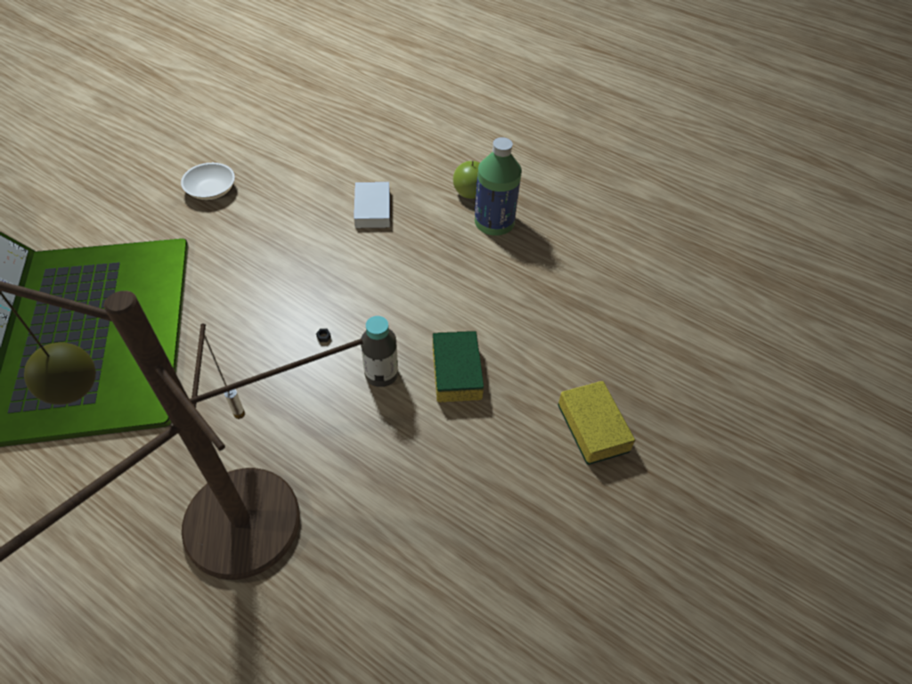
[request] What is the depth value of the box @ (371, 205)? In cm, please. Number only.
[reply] 116.5
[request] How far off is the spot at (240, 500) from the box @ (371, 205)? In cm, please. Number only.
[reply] 57.1
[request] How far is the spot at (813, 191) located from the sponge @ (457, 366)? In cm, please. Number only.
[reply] 78.9
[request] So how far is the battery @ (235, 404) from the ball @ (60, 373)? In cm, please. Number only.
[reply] 24.4
